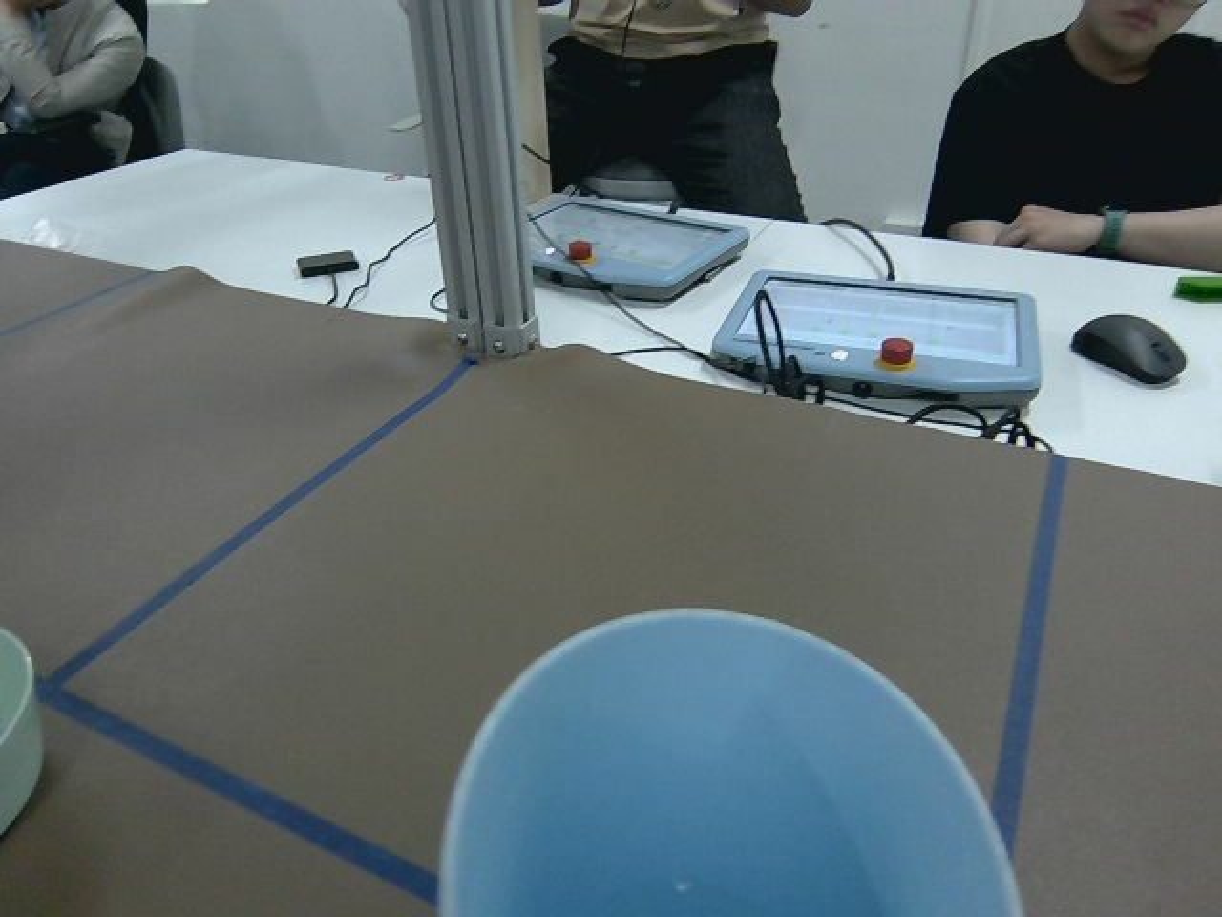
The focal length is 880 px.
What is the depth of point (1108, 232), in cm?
116.1
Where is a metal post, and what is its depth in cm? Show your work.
Pixel: (478, 174)
Edge pixels: (433, 181), (522, 173)
Size in pixels = √((522 − 433)² + (181 − 173)²) = 89 px
Physical size ≈ 6.4 cm
Distance from the camera = focal length × physical size ÷ size in pixels = 880 × 6.4 ÷ 89 = 63.3 cm
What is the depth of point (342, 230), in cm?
128.1
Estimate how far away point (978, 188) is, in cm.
129.0
